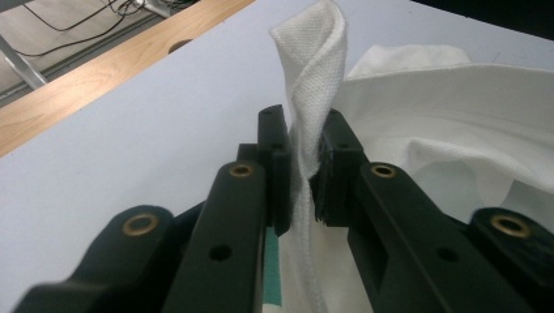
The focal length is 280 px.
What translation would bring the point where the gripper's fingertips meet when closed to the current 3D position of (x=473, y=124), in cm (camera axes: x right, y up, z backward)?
(13.1, 1.8, -8.7)

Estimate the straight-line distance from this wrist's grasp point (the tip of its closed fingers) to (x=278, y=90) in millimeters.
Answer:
193

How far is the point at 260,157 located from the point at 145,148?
0.640 feet

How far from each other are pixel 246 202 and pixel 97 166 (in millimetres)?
224

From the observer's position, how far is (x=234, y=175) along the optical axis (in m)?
0.08

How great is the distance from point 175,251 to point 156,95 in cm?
25.7

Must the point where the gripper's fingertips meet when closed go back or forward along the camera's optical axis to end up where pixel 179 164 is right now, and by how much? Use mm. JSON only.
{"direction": "forward", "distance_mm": 131}

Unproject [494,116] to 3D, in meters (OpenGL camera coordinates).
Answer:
(0.149, 0.027, -0.192)

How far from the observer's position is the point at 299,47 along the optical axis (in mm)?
104

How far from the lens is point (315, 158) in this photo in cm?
9.7

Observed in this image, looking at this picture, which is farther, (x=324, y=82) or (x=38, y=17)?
(x=38, y=17)

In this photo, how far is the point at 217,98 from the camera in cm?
28.5

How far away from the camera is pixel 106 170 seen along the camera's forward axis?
23.7 centimetres

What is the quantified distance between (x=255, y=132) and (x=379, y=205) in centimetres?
19.9

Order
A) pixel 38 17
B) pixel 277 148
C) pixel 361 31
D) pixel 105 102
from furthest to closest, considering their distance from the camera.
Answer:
pixel 38 17 > pixel 361 31 > pixel 105 102 > pixel 277 148

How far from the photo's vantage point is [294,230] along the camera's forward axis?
0.312 ft

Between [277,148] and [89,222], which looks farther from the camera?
[89,222]

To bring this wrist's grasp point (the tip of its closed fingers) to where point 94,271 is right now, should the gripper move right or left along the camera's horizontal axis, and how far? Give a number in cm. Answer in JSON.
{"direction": "left", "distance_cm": 3.8}

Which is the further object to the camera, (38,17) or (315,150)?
(38,17)

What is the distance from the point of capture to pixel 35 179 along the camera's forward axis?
0.23 meters

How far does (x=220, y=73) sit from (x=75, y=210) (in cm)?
18.6

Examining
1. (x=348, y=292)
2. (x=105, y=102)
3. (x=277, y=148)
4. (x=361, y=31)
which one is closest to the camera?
(x=277, y=148)

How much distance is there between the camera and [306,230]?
0.09m

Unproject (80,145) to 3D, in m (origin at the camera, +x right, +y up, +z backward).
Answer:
(-0.176, 0.010, -0.252)

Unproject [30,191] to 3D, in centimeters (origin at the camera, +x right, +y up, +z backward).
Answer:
(-19.8, -2.8, -22.6)

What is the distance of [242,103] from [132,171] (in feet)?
0.38

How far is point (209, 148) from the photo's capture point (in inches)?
9.79
